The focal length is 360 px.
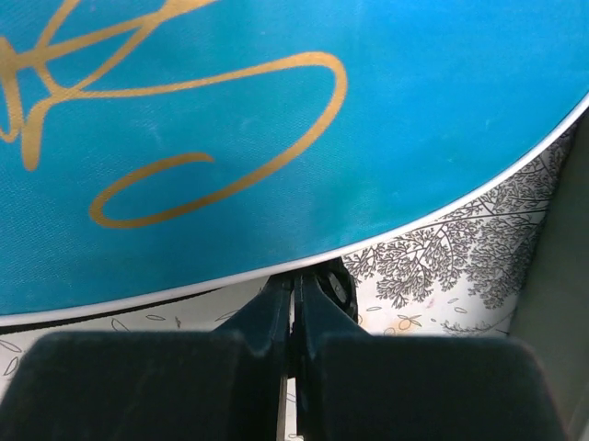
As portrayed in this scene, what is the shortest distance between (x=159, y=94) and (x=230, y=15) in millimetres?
28

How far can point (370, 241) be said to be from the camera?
128mm

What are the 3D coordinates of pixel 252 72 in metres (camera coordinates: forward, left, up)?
(0.102, 0.012, 0.043)

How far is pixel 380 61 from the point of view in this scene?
0.358ft

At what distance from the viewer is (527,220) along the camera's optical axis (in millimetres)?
178

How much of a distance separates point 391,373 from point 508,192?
16.6 centimetres

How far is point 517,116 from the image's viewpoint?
122mm

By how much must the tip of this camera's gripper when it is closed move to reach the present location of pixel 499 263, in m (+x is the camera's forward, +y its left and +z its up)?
(0.035, -0.106, -0.001)

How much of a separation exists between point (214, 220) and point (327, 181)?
0.123 feet

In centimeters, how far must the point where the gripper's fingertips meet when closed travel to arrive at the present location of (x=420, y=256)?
6.3

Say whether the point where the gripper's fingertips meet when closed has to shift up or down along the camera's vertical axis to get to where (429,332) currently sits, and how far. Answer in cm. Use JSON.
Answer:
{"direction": "down", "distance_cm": 3.8}

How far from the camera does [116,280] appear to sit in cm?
10.7

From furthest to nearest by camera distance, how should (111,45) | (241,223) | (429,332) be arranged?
(429,332)
(241,223)
(111,45)

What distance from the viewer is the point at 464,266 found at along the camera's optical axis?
0.179 metres

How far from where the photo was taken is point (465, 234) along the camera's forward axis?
0.170 metres

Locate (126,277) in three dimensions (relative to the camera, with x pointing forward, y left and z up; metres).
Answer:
(0.107, 0.050, -0.016)

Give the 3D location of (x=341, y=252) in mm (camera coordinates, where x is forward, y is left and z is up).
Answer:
(125, -16, -10)

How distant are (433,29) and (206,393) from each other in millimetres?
117

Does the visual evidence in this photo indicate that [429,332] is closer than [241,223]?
No

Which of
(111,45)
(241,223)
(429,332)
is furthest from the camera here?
(429,332)

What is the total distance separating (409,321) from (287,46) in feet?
0.469

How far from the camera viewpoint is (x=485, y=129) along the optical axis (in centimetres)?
12.3

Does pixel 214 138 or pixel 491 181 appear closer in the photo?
pixel 214 138

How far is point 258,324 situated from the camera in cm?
8.3

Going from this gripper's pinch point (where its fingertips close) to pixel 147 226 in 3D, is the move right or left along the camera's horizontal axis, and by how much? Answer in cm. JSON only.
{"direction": "left", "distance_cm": 4.2}

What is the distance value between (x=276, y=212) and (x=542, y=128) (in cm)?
9.8

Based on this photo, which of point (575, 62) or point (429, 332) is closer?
point (575, 62)
